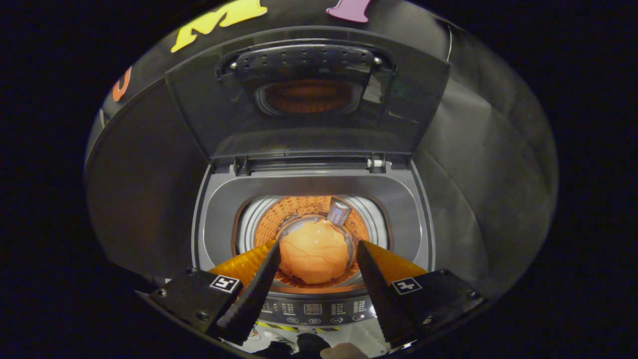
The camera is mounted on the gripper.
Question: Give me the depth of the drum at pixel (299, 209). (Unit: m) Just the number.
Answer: 0.284

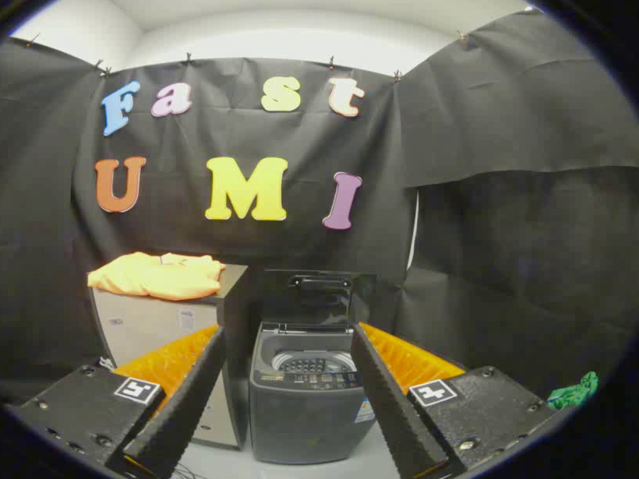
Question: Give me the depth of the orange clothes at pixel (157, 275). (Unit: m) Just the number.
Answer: 0.483

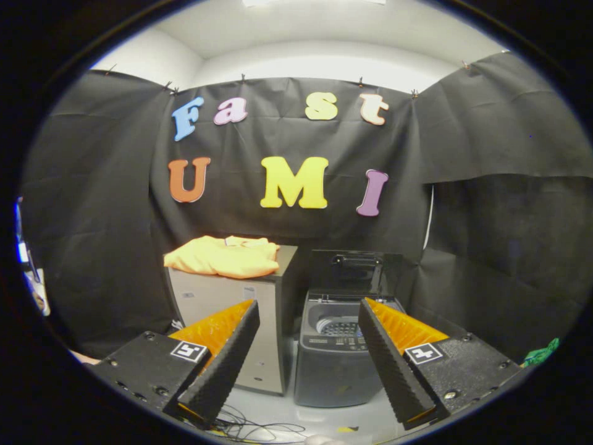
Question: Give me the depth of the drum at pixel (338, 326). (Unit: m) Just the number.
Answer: 0.686

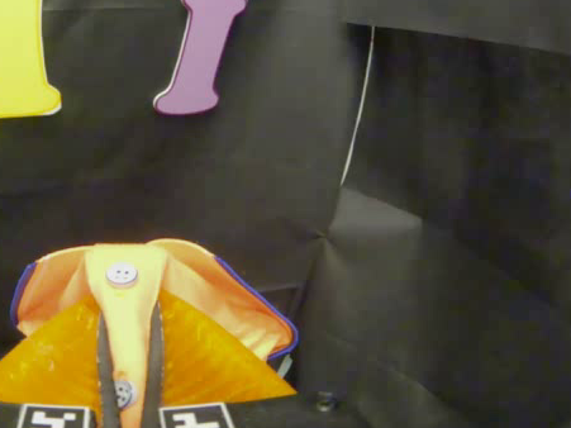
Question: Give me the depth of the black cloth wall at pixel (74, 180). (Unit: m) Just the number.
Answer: 0.693

